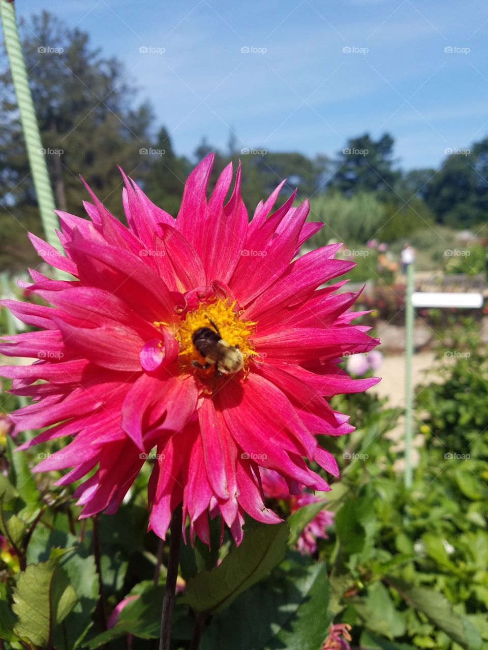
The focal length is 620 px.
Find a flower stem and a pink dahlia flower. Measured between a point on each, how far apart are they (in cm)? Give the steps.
Flower stem: at (98, 571), depth ≈ 24.6 cm
Pink dahlia flower: at (295, 504), depth ≈ 30.7 cm
Gap across the image ≈ 8.4 cm
Depth gap = 30.7 - 24.6 = 6.1 cm
Straight-line distance = √(gap across the image² + depth gap²) = √(8.4² + 6.1²) = 10.4 cm
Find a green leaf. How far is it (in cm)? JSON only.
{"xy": [239, 569], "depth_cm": 21.3}
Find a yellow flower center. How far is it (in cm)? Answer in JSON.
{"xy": [225, 331], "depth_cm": 23.3}
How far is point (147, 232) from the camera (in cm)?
22.4
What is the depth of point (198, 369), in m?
0.224
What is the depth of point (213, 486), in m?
0.193
